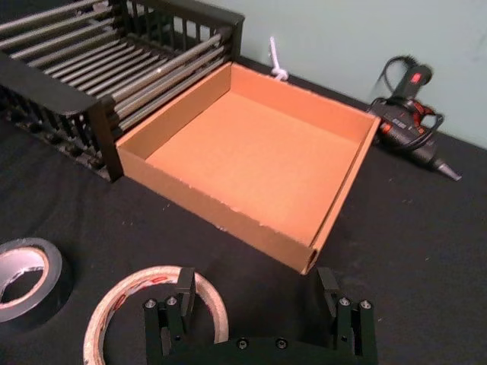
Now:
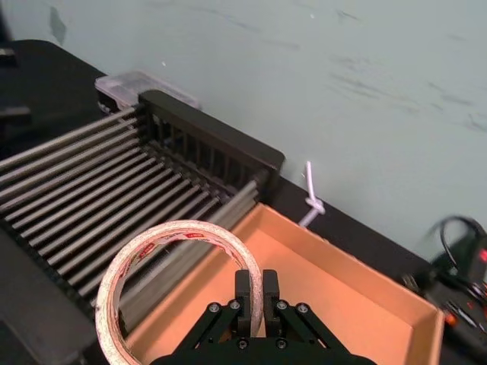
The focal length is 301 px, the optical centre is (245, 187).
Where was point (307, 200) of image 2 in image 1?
[273, 70]
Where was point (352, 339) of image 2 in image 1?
[310, 151]
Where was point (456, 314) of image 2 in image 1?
[392, 123]
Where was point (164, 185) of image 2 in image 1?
[144, 63]
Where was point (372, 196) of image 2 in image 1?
[328, 57]
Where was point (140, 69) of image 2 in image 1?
out of view
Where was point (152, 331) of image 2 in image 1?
[143, 141]
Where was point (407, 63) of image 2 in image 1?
out of view
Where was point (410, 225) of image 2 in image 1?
[361, 77]
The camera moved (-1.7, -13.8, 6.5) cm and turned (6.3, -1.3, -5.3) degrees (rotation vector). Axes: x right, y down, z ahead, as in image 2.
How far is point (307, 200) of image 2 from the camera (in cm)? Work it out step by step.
In image 1: (273, 70)
Lens distortion: small
Corrected for the turn = (273, 70) rotated by (-6.3, 1.3, 5.3) degrees = (288, 110)
Parallax in y = 110 - 200 = -90 px
Pixels from centre = 110 - 187 = -77 px
Depth = (focal length * move down - pixels from centre * move ahead) / parallax = (301 * (-13.8) - (-77) * 6.5) / (-90) = (-4153.8 - (-500.5)) / (-90) = -3653.3 / (-90) = 40.6 cm
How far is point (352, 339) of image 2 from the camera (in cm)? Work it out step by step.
In image 1: (310, 151)
Lens distortion: small
Corrected for the turn = (310, 151) rotated by (-6.3, 1.3, 5.3) degrees = (318, 191)
Parallax in y = 191 - 339 = -148 px
Pixels from centre = 191 - 187 = 4 px
Depth = (focal length * move down - pixels from centre * move ahead) / parallax = (301 * (-13.8) - 4 * 6.5) / (-148) = (-4153.8 - 26) / (-148) = -4179.8 / (-148) = 28.2 cm
